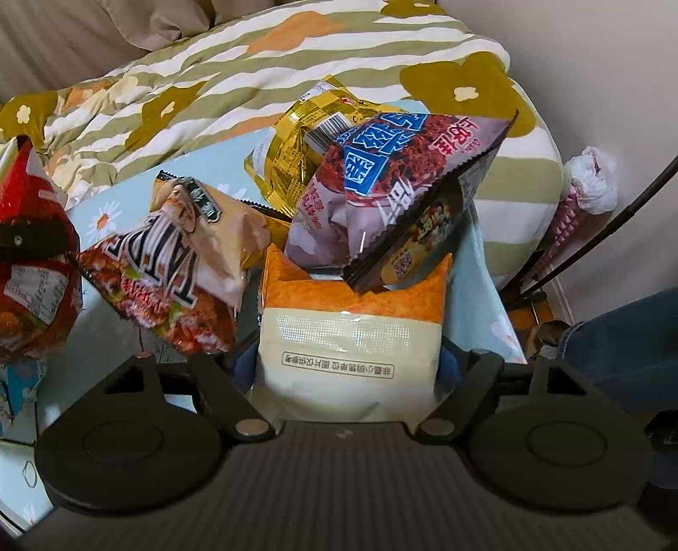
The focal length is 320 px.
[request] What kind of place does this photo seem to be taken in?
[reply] A bedroom, beside a bed
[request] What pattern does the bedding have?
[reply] The bedding has green and white stripes with large flowers on it.
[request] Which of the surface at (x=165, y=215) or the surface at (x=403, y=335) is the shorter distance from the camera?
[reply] surface at (x=403, y=335)
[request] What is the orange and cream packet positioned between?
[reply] The orange and cream packet is between the two black gripper jaws.
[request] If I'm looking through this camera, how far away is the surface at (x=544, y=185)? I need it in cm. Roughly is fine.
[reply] 44
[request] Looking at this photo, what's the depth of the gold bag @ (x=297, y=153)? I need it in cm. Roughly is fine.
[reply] 20
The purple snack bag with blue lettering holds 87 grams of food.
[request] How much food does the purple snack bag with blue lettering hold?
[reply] It holds 87 grams of food.
